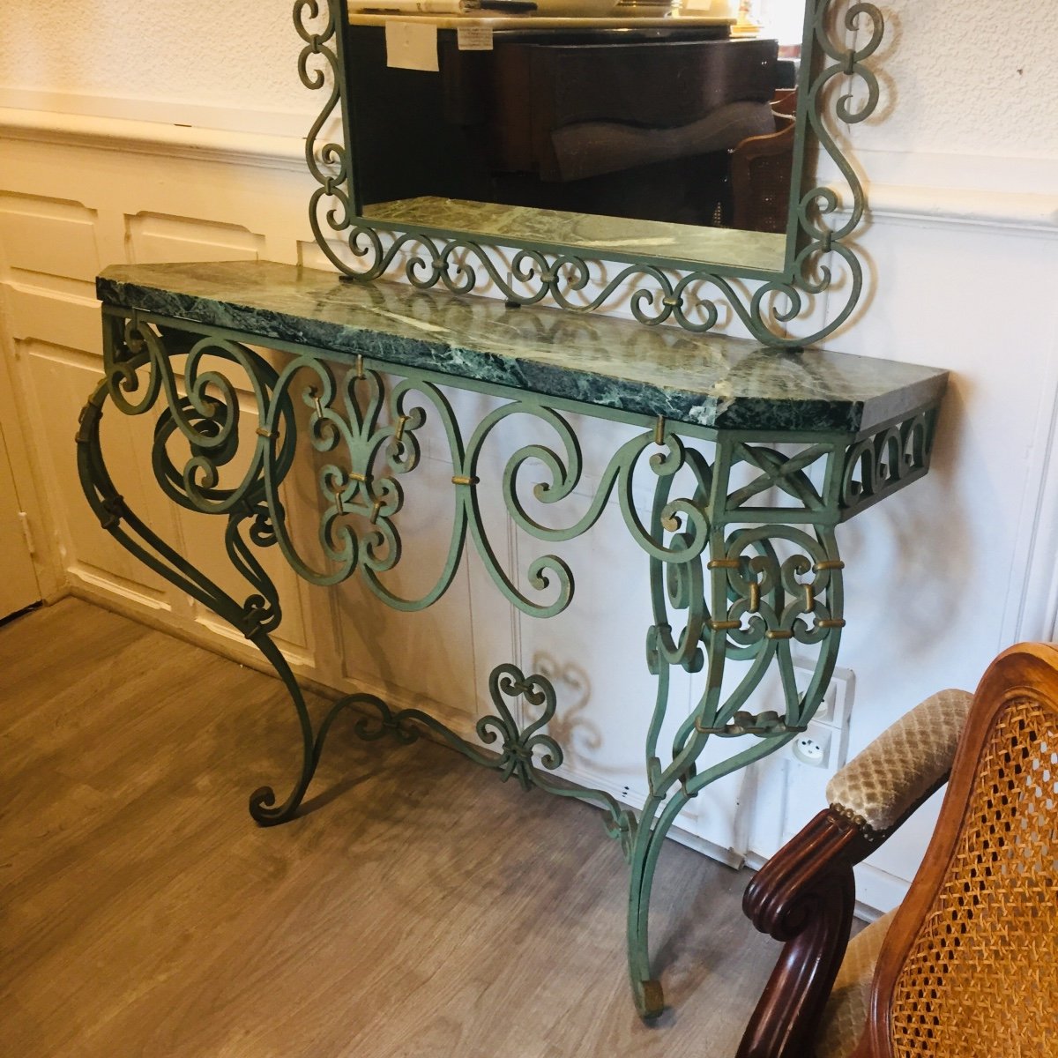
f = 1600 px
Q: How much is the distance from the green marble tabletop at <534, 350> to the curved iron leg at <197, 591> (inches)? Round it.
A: ~35 in.
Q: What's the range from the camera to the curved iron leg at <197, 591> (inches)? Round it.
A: ~103 in.
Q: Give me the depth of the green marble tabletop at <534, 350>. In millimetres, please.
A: ~2005 mm.
